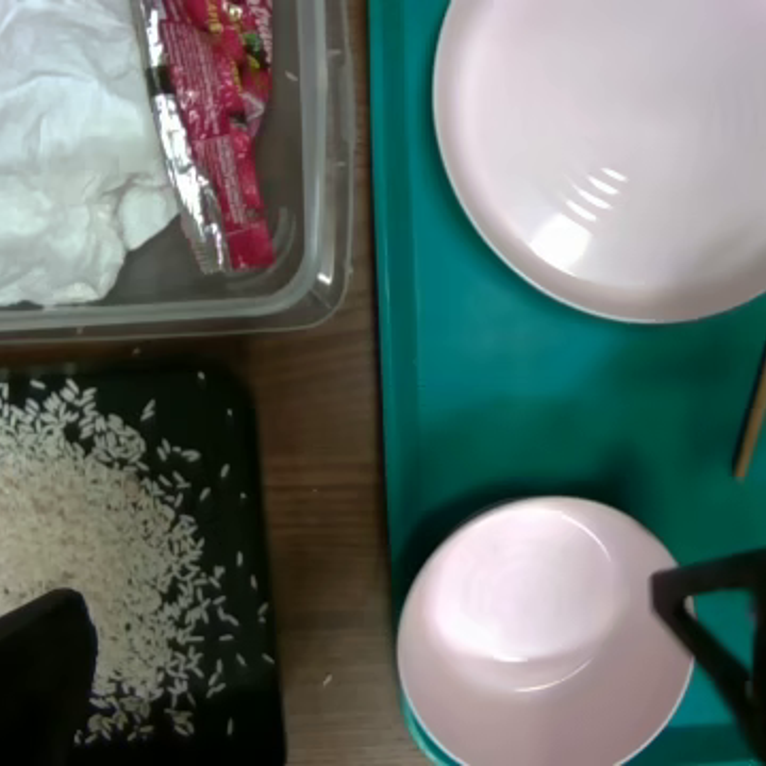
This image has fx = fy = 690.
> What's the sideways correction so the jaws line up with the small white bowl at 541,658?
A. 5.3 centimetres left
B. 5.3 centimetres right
B
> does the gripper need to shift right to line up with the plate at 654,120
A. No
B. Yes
B
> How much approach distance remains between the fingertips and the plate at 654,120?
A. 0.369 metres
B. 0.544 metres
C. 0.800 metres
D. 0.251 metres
D
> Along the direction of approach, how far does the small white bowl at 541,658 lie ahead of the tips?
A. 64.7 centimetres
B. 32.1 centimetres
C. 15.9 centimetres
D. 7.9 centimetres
C
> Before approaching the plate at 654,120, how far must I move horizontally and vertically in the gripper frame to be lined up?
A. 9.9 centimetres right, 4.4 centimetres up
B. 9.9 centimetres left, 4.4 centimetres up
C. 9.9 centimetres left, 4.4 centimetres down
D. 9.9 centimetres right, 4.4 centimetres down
A
